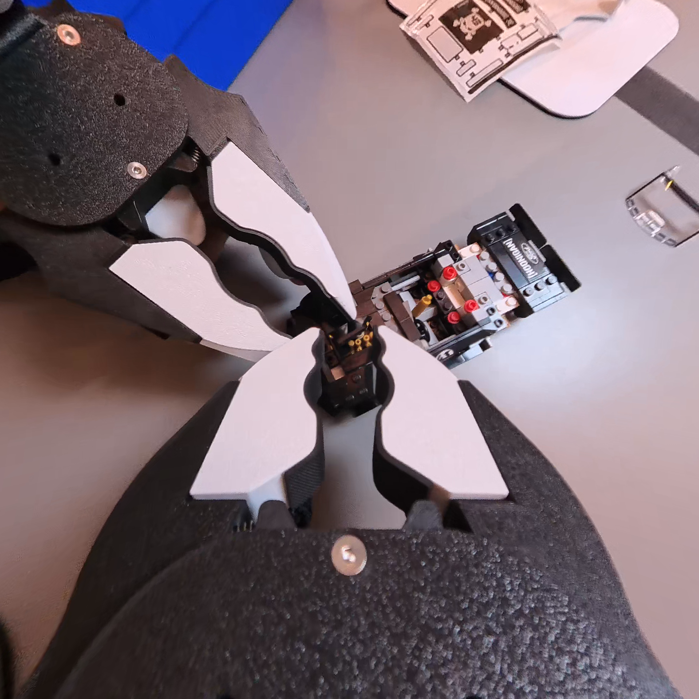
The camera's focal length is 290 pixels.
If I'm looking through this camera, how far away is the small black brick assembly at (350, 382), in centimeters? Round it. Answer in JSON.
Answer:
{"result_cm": 16}
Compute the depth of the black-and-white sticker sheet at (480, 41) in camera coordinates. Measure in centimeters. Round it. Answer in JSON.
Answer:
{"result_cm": 24}
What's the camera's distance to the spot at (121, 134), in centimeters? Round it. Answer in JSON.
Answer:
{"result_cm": 10}
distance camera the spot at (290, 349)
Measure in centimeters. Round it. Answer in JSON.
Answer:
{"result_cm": 11}
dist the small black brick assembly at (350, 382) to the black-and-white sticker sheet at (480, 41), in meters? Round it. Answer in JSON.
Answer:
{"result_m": 0.30}
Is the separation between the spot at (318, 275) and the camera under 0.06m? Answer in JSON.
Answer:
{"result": false}
